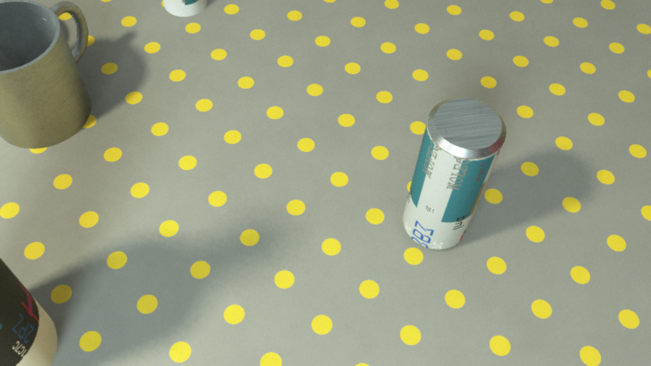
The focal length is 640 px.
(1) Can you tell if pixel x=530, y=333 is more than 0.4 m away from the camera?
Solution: yep
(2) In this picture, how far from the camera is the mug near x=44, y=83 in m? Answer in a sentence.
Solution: I'd estimate 0.520 m.
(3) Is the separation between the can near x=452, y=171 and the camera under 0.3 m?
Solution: nope
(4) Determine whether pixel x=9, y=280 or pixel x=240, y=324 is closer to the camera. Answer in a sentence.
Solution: Pixel x=9, y=280 is nearer the lens.
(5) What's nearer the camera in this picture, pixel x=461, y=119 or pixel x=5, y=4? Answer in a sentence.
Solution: Pixel x=461, y=119 sits closer.
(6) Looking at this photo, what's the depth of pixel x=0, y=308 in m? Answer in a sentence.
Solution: That's 0.384 m.
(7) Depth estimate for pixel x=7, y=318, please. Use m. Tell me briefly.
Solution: 0.394 m.
